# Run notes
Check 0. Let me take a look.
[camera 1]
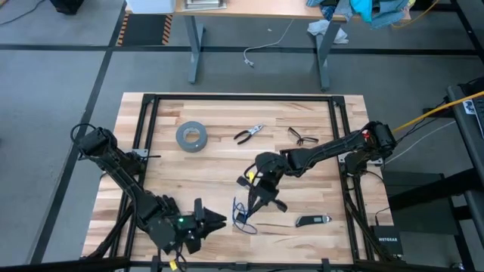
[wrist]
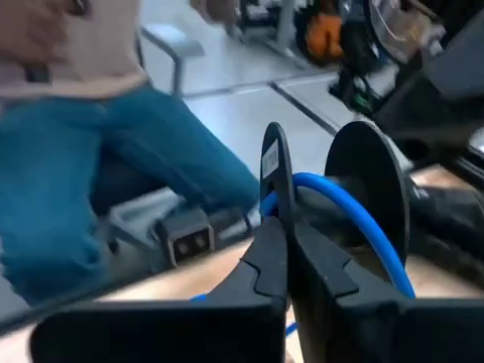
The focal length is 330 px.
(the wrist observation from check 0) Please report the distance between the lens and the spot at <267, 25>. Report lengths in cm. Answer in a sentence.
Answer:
Relative to the camera, the spot at <267, 25> sits at a depth of 332 centimeters.
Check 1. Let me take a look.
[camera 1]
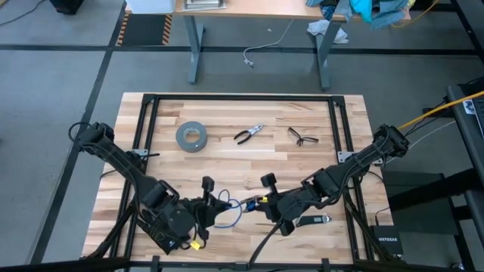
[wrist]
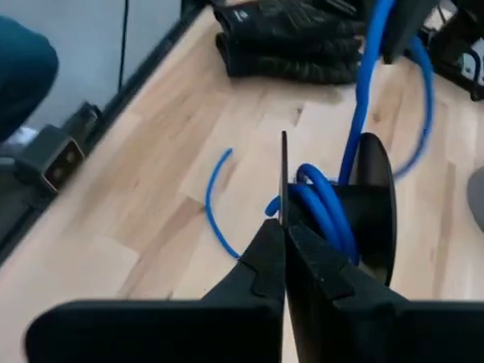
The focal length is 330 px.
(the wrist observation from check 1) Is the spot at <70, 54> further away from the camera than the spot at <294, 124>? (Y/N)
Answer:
Y
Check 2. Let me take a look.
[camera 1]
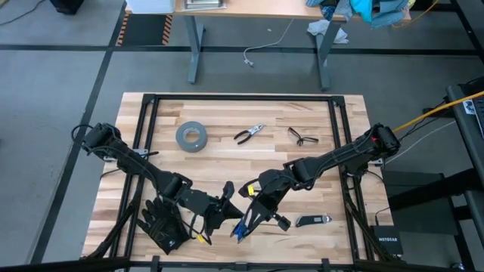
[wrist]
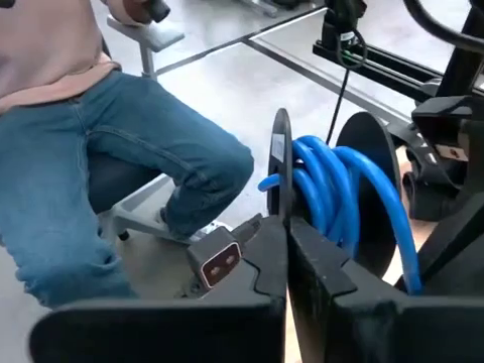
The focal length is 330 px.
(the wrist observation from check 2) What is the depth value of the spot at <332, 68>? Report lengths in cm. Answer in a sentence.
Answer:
Seen from the camera, the spot at <332, 68> lies at a depth of 211 centimeters.
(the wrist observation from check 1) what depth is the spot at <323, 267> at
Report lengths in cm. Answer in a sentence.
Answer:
The spot at <323, 267> has a depth from the camera of 7 centimeters.
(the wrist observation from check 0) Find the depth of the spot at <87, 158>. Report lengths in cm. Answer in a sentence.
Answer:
Along the camera's viewing axis, the spot at <87, 158> is 72 centimeters out.
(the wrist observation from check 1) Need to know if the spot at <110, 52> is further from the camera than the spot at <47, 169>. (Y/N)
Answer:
Y
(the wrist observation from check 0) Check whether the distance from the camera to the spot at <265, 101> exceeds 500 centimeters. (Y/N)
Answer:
N
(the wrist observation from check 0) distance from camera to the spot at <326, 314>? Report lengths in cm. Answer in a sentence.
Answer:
The spot at <326, 314> appears at a camera distance of 6 centimeters.
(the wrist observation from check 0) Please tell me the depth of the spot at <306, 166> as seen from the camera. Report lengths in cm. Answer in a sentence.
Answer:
Relative to the camera, the spot at <306, 166> sits at a depth of 180 centimeters.
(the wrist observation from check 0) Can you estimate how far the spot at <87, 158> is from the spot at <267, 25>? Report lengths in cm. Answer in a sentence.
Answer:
A straight line from the spot at <267, 25> to the spot at <87, 158> would be 308 centimeters long.
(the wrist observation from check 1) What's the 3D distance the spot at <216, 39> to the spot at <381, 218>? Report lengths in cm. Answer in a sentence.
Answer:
Taking depth into account, the spot at <216, 39> and the spot at <381, 218> are 37 centimeters apart.
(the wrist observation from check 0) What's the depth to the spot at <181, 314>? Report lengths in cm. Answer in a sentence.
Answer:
The spot at <181, 314> lies at roughly 4 centimeters from the camera.
